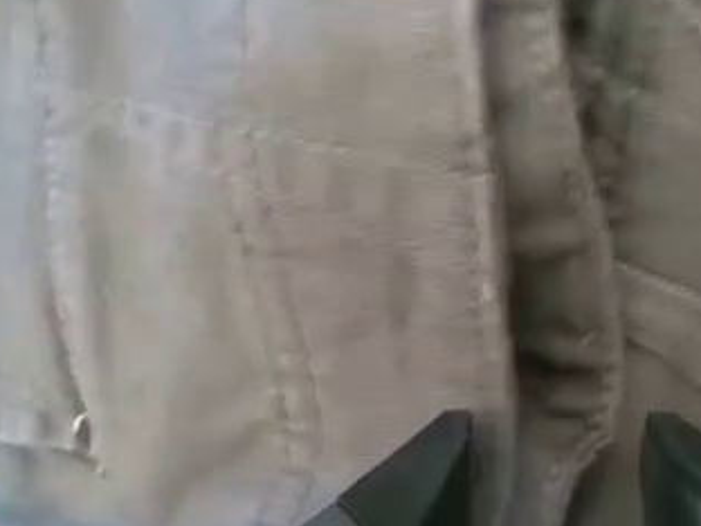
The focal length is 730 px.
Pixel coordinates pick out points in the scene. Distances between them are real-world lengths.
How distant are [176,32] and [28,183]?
4.6 cm

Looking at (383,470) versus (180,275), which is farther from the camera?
(180,275)

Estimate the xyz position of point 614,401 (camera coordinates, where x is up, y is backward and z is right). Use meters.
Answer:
(-0.022, -0.110, 0.042)

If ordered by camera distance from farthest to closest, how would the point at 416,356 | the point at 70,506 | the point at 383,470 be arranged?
the point at 70,506 > the point at 416,356 > the point at 383,470

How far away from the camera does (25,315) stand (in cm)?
15.9

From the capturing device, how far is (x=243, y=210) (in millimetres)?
127

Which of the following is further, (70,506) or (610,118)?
(70,506)

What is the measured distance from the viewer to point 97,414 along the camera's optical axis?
150mm

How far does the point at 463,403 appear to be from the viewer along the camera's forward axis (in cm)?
11.0

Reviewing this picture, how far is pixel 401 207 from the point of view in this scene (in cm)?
11.2

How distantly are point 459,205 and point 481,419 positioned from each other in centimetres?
3.2

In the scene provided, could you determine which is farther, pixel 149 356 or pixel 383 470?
pixel 149 356

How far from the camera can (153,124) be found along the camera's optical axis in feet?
0.449

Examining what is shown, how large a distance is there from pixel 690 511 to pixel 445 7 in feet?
0.246

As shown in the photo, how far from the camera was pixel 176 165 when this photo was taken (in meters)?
0.134

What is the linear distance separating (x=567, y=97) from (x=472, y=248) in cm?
2.6

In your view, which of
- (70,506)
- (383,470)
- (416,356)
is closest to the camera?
(383,470)

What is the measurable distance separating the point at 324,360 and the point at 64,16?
0.081 m

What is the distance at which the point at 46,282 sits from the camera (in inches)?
6.10

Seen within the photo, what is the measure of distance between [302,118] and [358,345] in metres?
0.037

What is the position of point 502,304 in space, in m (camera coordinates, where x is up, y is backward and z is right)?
(-0.006, -0.107, 0.023)

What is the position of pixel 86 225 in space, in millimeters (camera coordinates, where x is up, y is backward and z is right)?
(6, -148, -48)

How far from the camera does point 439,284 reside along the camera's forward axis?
0.110m
